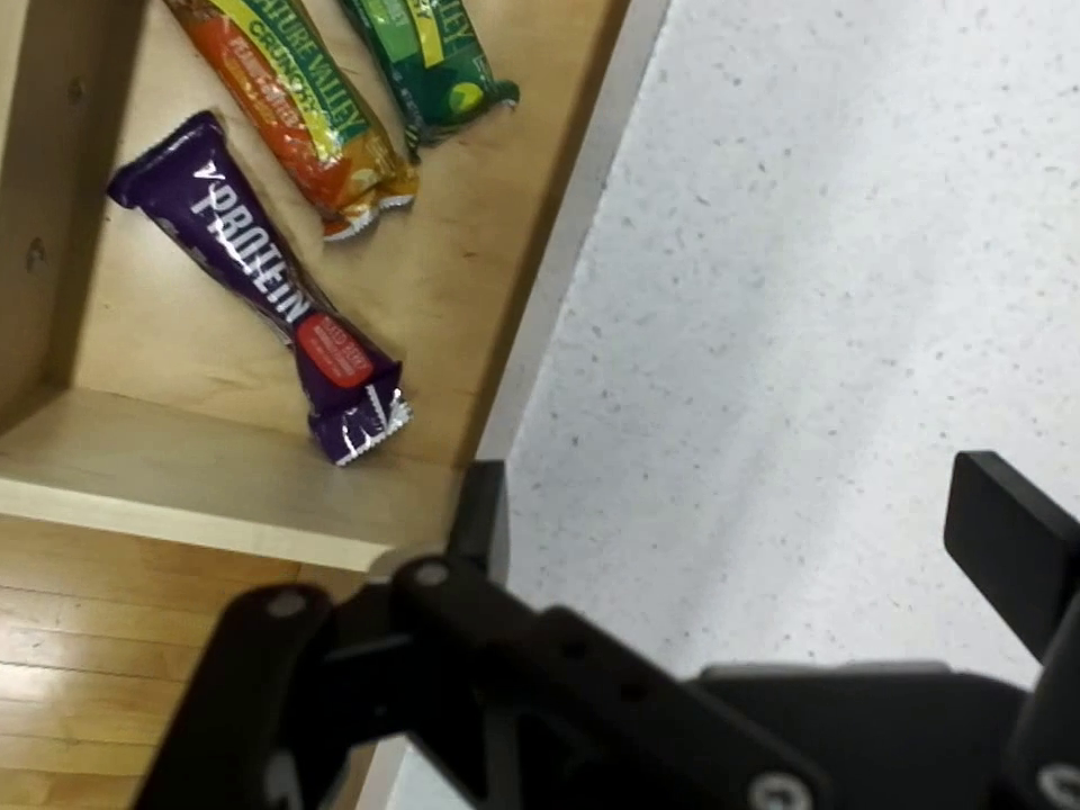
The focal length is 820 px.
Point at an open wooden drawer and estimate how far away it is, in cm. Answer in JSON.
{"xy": [151, 495], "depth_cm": 28.9}
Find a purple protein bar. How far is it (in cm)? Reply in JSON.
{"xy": [241, 242], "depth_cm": 32.1}
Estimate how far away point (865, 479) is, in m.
0.278
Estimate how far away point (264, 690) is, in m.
0.090
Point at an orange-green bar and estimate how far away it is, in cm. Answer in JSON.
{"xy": [297, 114], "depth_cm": 31.2}
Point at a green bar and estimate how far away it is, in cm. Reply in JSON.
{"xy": [432, 66], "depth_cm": 31.7}
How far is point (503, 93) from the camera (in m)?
0.340
